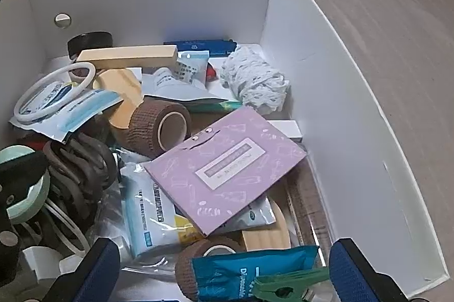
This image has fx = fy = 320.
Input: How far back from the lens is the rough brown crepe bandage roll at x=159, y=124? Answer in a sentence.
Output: The estimated depth of the rough brown crepe bandage roll at x=159, y=124 from the camera is 8.2 inches.
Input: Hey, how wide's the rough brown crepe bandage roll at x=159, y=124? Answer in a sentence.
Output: The rough brown crepe bandage roll at x=159, y=124 is approximately 1.7 inches in width.
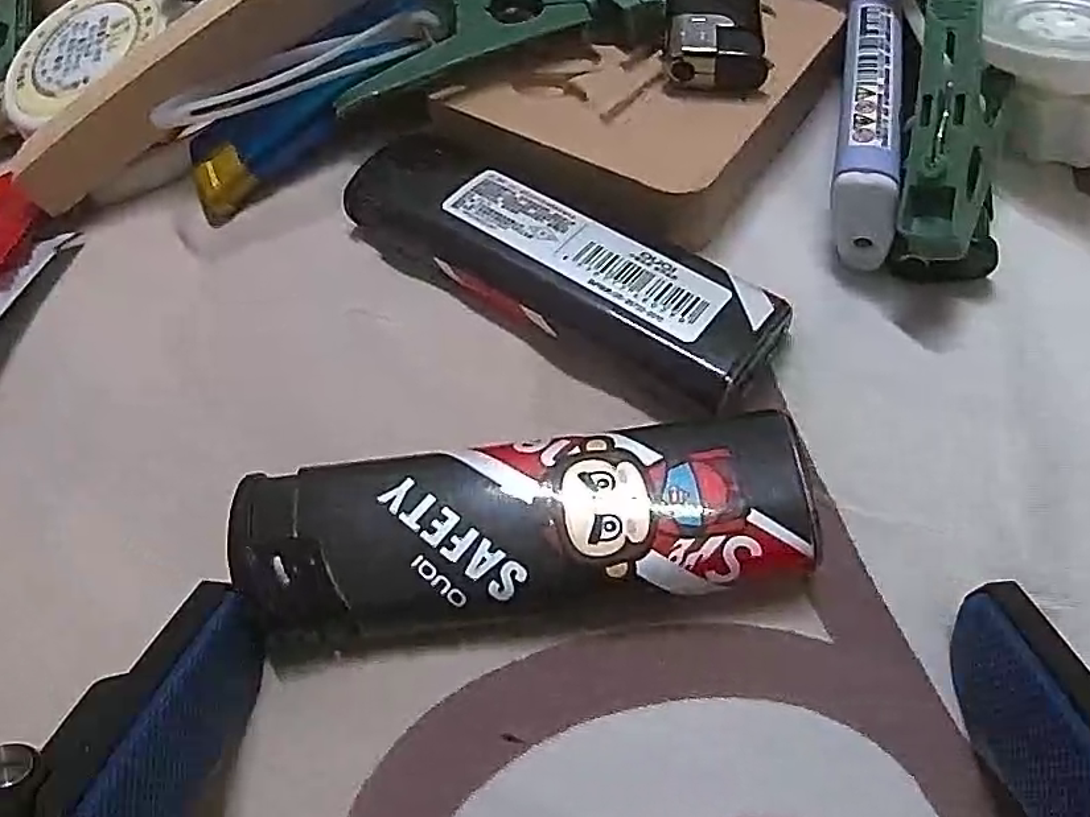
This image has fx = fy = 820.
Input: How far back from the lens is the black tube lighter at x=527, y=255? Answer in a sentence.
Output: The estimated depth of the black tube lighter at x=527, y=255 from the camera is 5.0 inches.
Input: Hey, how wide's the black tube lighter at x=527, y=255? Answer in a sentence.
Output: The black tube lighter at x=527, y=255 is approximately 0.8 inches in width.
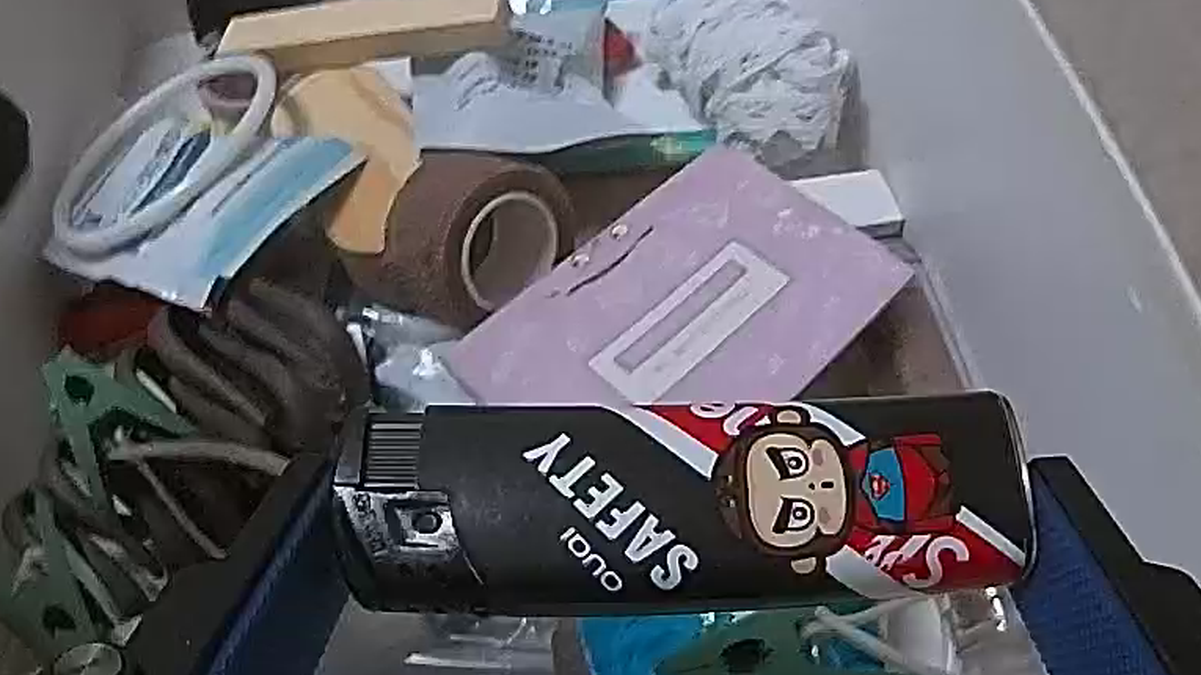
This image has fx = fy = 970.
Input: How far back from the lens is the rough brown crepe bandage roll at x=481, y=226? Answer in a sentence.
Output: The estimated depth of the rough brown crepe bandage roll at x=481, y=226 from the camera is 8.7 inches.
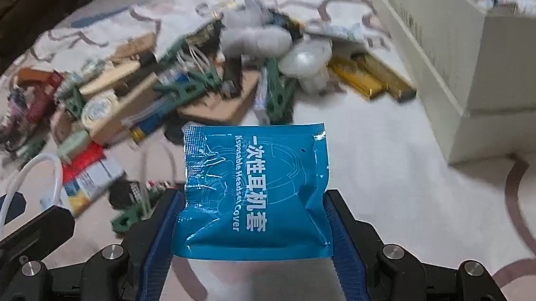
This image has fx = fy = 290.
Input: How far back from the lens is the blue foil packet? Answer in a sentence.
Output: The estimated depth of the blue foil packet from the camera is 4.3 inches.
